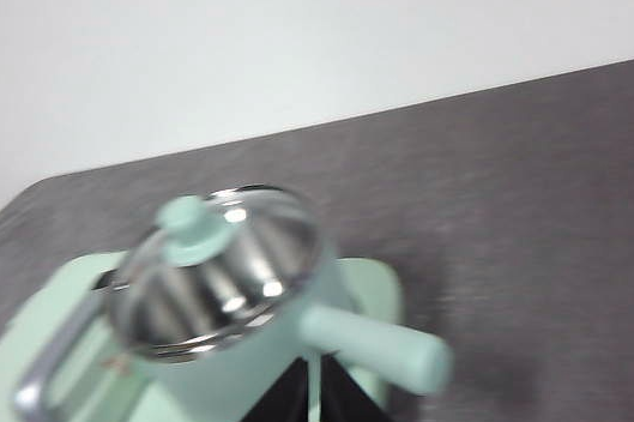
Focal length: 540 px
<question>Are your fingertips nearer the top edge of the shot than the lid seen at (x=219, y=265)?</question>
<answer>no</answer>
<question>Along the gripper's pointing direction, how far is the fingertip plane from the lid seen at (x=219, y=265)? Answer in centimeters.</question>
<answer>20.5 cm</answer>
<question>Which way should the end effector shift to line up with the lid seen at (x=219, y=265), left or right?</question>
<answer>left</answer>
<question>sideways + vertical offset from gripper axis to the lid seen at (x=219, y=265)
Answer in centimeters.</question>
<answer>5.8 cm left; 6.1 cm down</answer>
